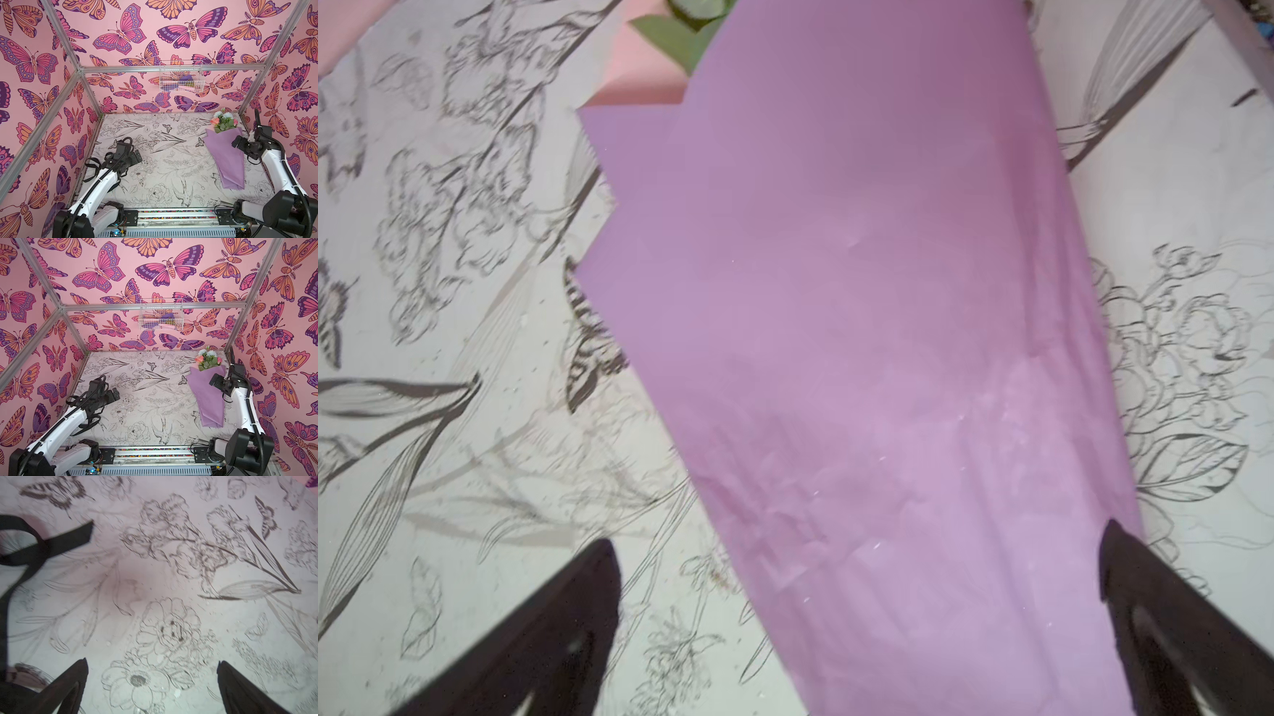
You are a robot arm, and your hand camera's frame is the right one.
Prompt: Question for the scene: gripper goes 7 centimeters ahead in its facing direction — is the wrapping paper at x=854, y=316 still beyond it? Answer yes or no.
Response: yes

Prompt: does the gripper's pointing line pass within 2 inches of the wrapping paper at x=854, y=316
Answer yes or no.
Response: yes

